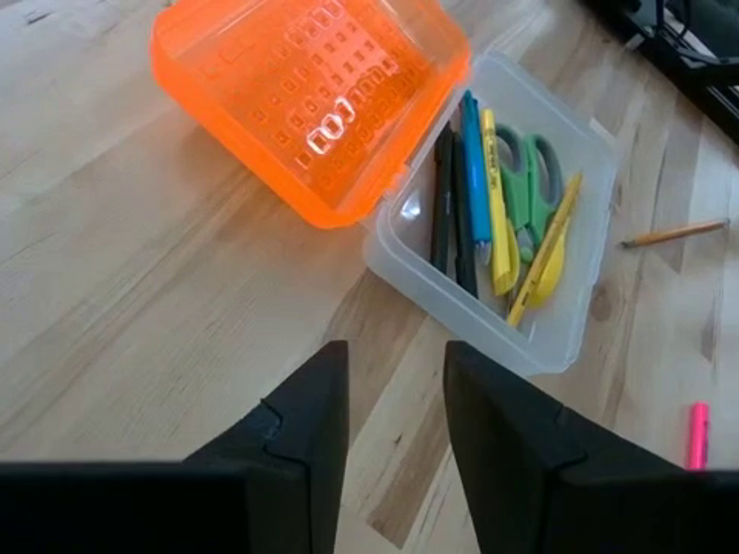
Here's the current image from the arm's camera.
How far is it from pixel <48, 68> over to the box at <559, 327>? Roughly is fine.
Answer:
0.31 meters
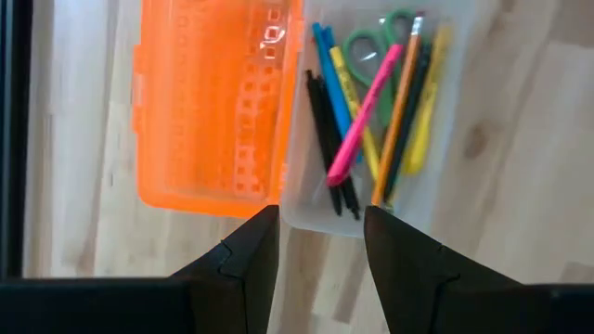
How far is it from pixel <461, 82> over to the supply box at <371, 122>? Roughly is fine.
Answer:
0.09 meters
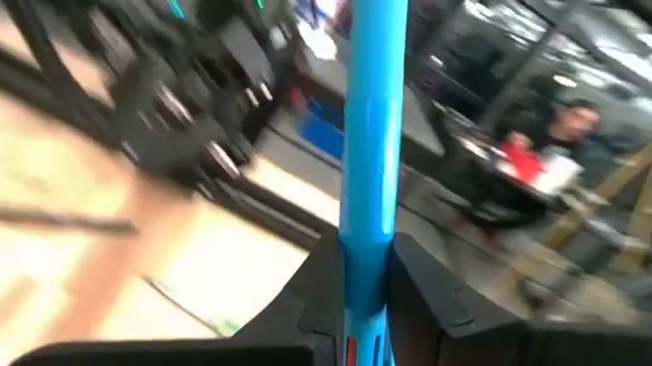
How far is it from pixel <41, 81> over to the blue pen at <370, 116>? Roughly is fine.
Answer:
0.60 meters
